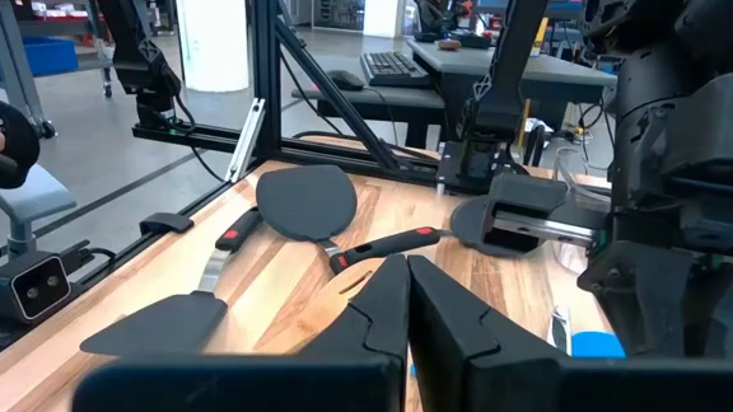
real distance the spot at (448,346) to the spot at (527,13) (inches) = 21.2
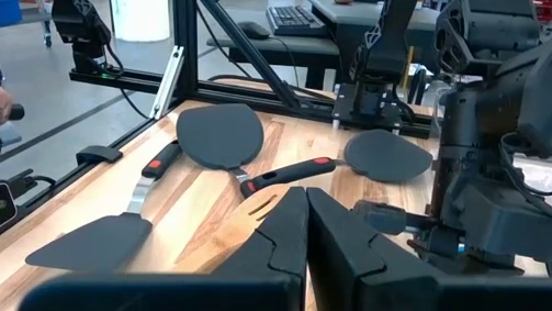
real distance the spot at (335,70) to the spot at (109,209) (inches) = 28.9
